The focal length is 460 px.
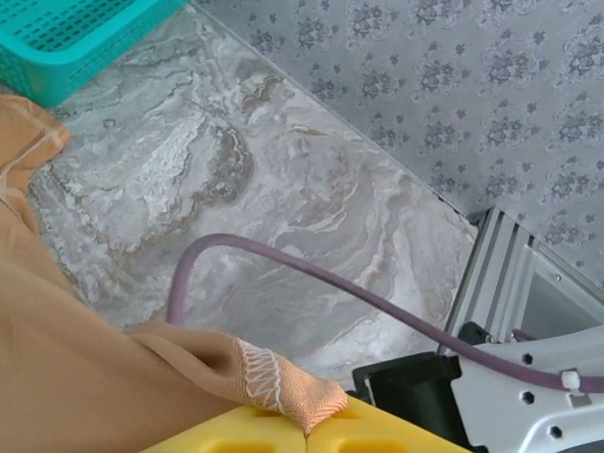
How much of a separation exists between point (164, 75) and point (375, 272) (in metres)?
0.339

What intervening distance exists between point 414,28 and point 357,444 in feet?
1.957

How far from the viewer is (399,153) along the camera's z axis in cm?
70.9

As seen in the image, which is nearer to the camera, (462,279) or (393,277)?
(393,277)

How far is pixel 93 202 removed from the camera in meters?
0.435

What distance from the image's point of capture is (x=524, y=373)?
0.711 ft

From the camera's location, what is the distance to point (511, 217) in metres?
0.689

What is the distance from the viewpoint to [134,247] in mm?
431

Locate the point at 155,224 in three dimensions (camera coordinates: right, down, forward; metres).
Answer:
(-0.144, -0.002, 0.450)

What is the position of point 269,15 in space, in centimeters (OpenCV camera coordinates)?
(-4.7, -29.9, 66.2)

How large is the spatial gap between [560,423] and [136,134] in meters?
0.450

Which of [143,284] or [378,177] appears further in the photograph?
[378,177]

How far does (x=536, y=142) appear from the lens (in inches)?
23.63

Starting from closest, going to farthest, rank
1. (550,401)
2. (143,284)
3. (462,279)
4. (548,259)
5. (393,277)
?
(550,401), (143,284), (393,277), (462,279), (548,259)

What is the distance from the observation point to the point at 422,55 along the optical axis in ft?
1.958

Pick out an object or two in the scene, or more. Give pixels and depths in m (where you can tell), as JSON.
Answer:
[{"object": "basket", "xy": [47, 20], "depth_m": 0.509}, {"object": "purple cable", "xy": [305, 269]}, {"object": "t-shirt", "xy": [12, 372]}]

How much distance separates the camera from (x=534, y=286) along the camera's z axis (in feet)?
2.111

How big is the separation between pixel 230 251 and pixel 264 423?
1.319 feet
